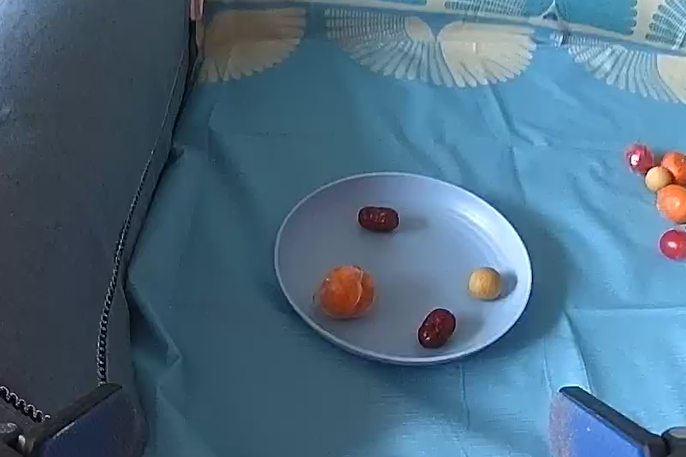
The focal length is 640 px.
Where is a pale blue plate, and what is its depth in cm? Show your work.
Position in the image: (451, 232)
Endpoints: (275, 269), (530, 269)
Span in the image = 530 - 275 = 255 px
Physical span ≈ 20.2 cm
Distance = focal length × physical span / span in the image = 640 × 20.2 / 255 = 50.7 cm
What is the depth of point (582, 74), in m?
0.754
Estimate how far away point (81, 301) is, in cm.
37.4
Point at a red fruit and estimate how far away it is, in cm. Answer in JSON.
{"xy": [679, 247], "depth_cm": 52.5}
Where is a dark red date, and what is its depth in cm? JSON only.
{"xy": [437, 324], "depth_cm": 45.1}
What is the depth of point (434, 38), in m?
0.788
